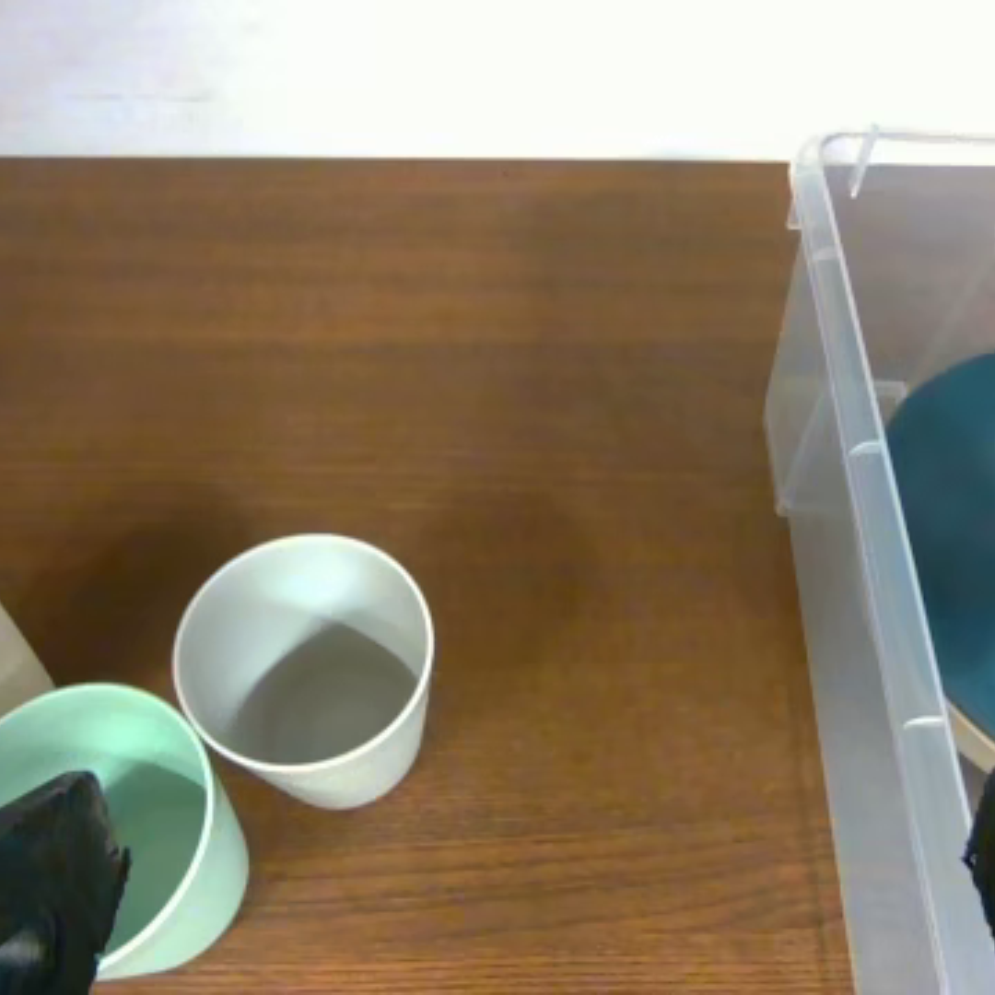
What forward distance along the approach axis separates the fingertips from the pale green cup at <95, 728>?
14.4 centimeters
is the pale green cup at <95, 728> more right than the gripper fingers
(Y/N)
N
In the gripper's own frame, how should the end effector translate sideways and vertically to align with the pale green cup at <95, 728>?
left: 14.1 centimeters and down: 11.2 centimeters
